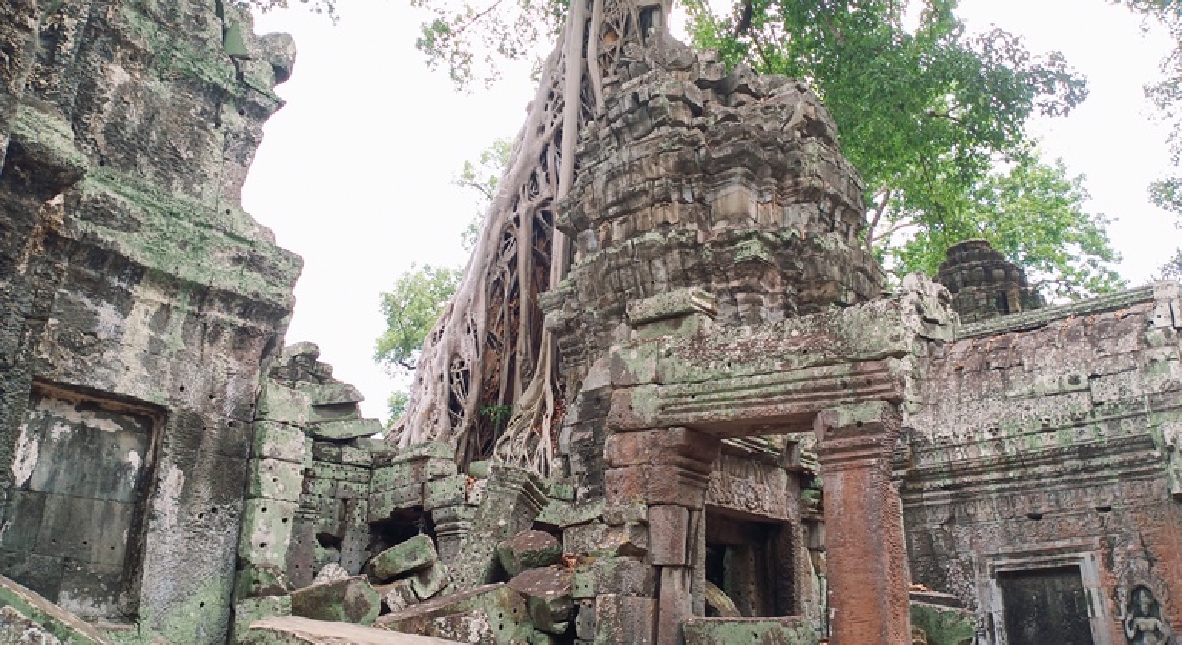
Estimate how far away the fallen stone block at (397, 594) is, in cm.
621.1
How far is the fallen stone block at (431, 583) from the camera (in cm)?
644.9
